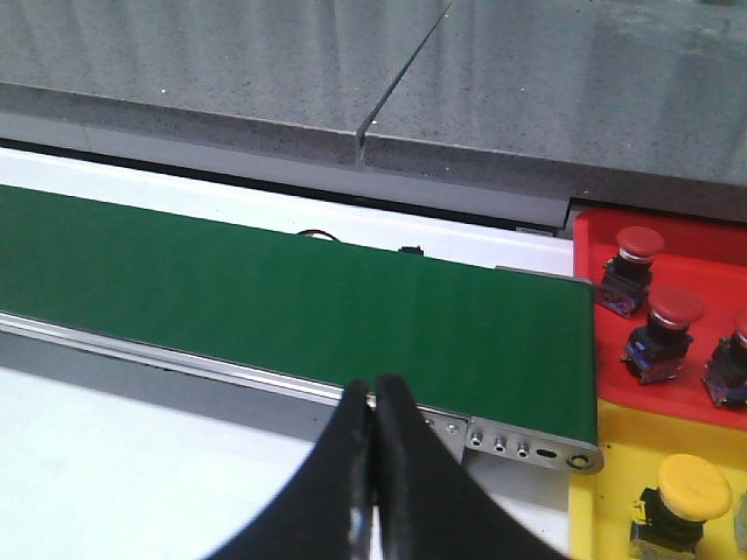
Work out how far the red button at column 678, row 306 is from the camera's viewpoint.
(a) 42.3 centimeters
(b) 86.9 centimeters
a
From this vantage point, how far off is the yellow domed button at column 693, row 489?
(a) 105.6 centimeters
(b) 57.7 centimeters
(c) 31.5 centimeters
c
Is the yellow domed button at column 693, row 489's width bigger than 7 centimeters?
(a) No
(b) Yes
a
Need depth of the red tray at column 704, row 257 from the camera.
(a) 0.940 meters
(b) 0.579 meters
b
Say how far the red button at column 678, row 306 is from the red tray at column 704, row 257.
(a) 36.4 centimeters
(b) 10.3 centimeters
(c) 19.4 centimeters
c
